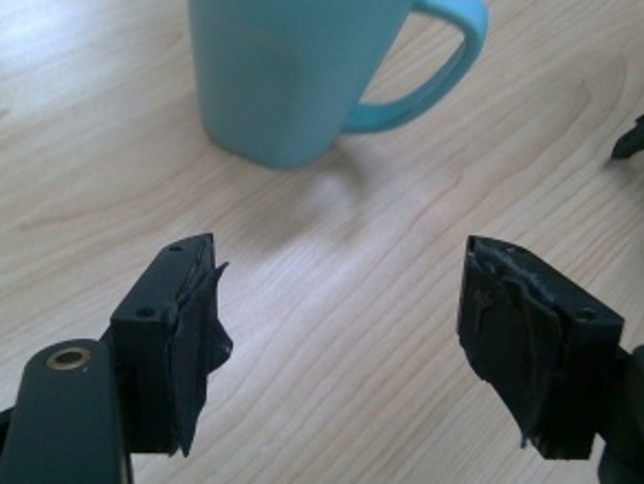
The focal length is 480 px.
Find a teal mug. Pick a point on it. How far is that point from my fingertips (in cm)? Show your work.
Where the fingertips would meet: at (335, 272), depth ≈ 11.2 cm
Teal mug: at (300, 78), depth ≈ 17.7 cm
Forward = object depth − fingertip depth = 17.7 − 11.2 = 6.5 cm
Right of the fingertips ≈ -0.7 cm
Down from the fingertips ≈ -7.1 cm
Distance = √(forward² + right² + down²) = √(6.5² + (-0.7)² + (-7.1)²) = 9.7 cm
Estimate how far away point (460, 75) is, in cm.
18.6
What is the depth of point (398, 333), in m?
0.208
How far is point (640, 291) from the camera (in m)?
0.244
